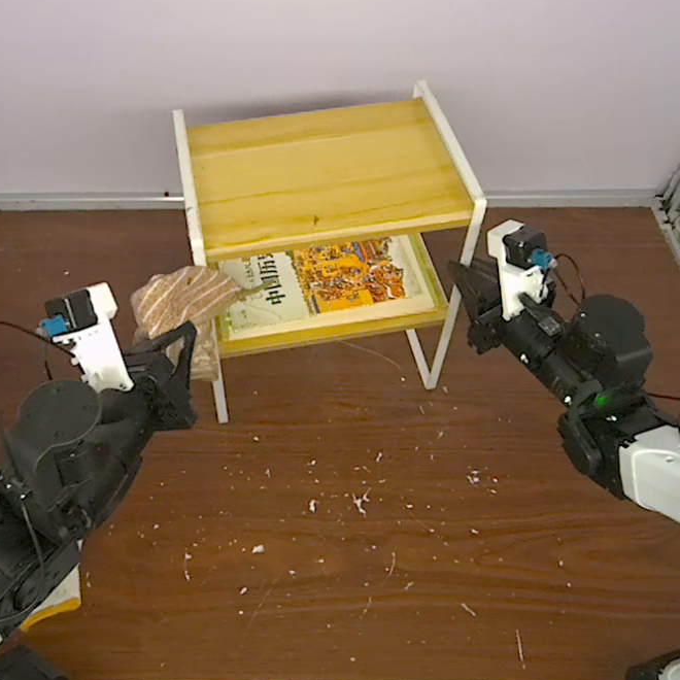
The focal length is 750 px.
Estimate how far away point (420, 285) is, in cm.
90.5
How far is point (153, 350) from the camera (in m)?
0.639
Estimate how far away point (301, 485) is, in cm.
92.9
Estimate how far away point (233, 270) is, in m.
0.912
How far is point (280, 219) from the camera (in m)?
0.753
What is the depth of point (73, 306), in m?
0.593
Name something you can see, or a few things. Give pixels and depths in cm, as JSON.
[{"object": "white metal yellow wood bookshelf", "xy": [331, 224], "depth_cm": 75.3}, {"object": "beige striped cloth", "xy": [167, 301], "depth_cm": 67.8}, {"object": "white work glove", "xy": [66, 597], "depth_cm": 83.9}, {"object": "illustrated picture book", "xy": [376, 275], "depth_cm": 91.6}]
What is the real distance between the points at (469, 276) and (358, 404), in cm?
29.0
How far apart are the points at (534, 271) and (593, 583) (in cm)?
41.0
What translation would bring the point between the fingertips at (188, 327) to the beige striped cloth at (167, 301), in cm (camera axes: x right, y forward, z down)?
-1.5, -2.7, -2.6
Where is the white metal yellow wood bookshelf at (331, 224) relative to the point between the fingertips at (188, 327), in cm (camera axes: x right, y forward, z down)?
13.9, 4.8, -10.0
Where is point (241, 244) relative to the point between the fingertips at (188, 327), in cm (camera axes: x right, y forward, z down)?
4.9, 3.1, -7.9
